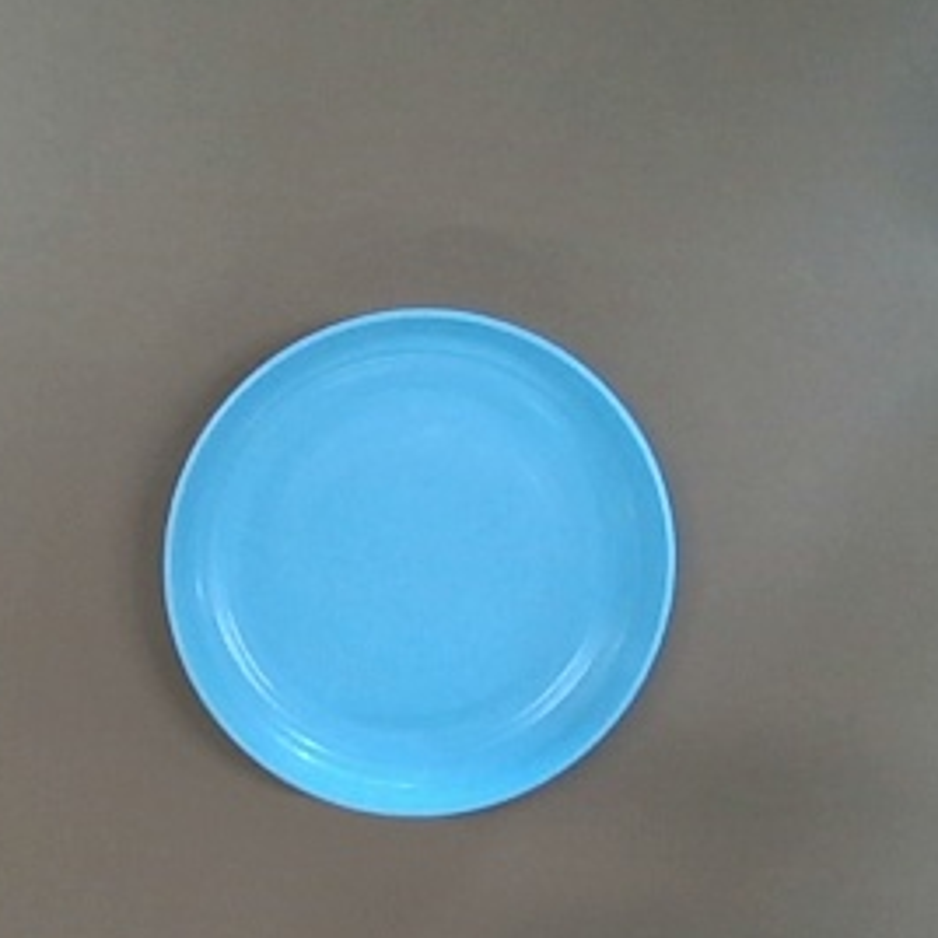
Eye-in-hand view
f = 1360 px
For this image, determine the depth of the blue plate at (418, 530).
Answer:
54.1 cm.
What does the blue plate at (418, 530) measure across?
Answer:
I'd estimate 19.9 cm.
